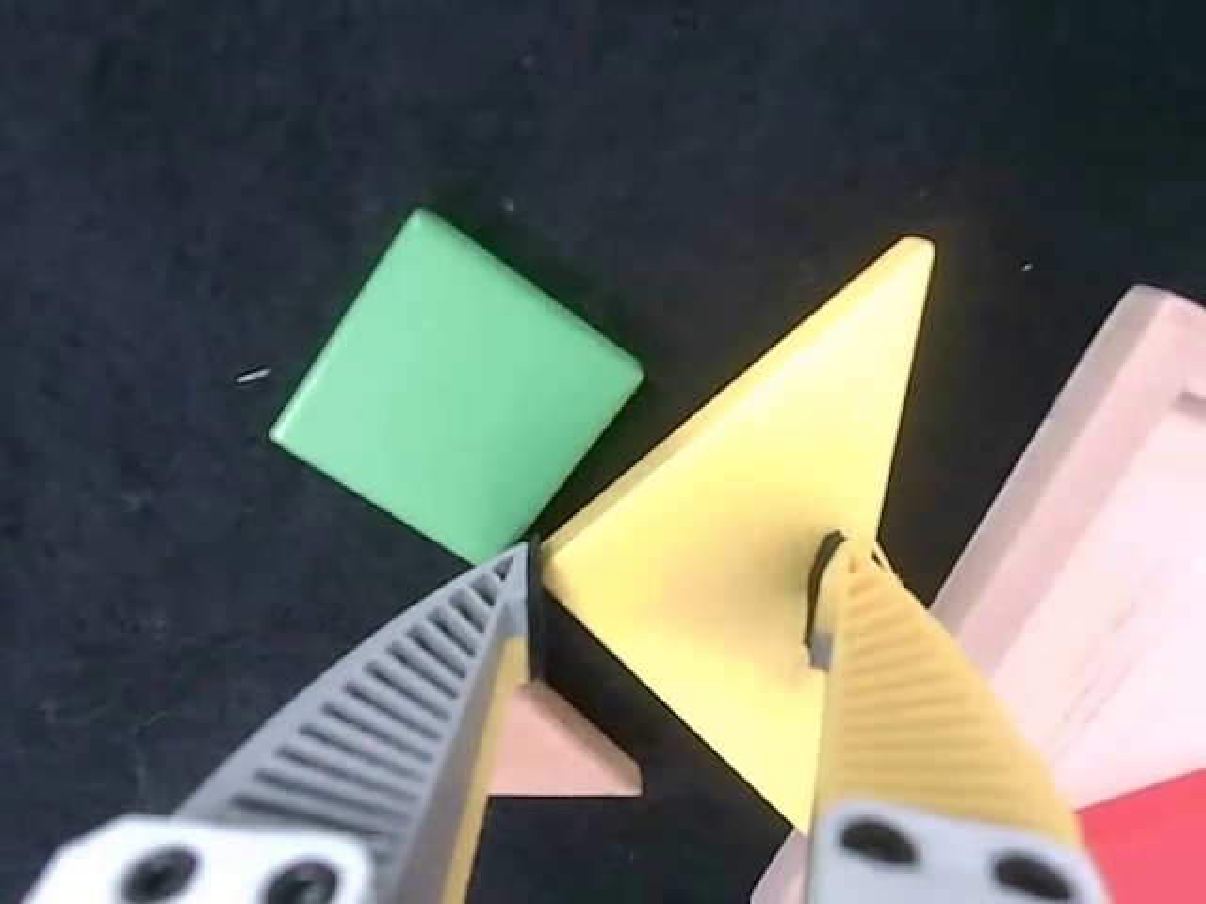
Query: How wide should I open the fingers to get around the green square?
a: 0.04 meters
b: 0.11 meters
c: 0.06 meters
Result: a
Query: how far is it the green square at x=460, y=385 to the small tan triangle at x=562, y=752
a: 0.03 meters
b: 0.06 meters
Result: b
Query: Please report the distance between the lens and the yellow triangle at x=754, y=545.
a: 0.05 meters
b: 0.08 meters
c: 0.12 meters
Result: c
